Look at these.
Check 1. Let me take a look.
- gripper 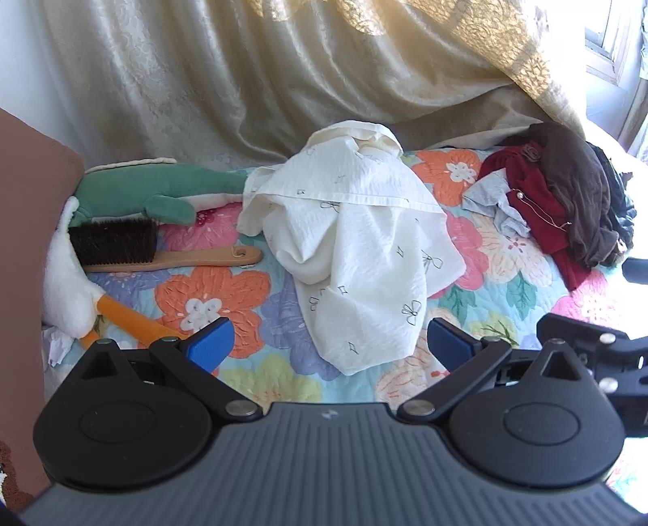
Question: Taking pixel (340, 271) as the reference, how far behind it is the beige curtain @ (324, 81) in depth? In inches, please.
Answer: Looks like 11 in.

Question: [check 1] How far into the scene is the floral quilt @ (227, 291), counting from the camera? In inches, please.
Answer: Looks like 15 in.

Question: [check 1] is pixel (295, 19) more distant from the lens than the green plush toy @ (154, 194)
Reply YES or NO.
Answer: YES.

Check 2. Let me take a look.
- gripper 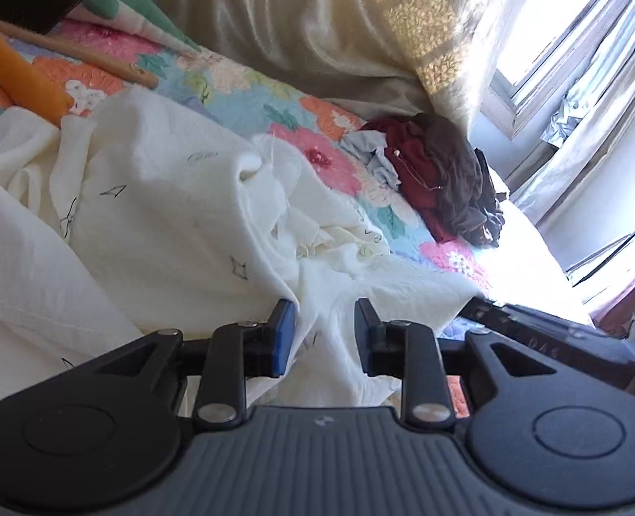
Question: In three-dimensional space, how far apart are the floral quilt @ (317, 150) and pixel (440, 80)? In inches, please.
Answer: The distance is about 16 in.

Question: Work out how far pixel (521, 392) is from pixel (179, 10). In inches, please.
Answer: 35 in or so.

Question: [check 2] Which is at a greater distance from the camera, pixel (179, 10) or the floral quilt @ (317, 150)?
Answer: Pixel (179, 10) is the more distant one.

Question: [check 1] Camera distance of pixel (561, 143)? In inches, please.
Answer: 16 in, roughly.

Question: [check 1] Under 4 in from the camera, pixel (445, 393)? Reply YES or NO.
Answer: YES.

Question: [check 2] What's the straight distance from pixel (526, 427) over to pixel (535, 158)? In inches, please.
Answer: Best guess: 75 in.

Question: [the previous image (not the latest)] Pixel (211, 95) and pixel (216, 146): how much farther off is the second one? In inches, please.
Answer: Around 4 in, I think.

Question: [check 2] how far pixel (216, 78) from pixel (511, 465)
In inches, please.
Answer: Close to 21 in.

